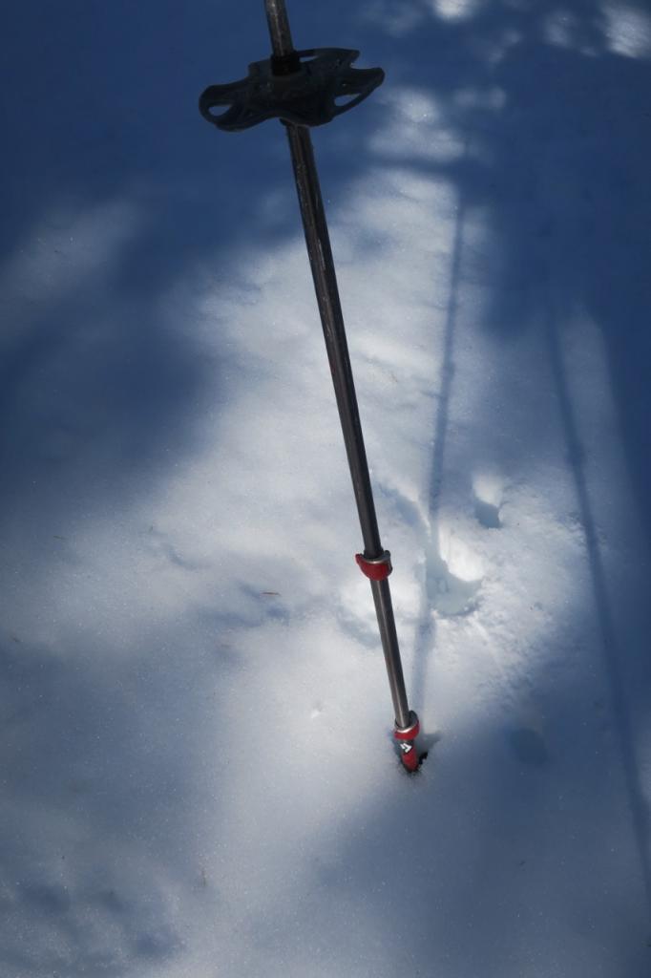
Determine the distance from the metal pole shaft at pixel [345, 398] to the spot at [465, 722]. 486 mm
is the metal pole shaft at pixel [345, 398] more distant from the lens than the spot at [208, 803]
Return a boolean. False
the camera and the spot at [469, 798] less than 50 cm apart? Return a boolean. False
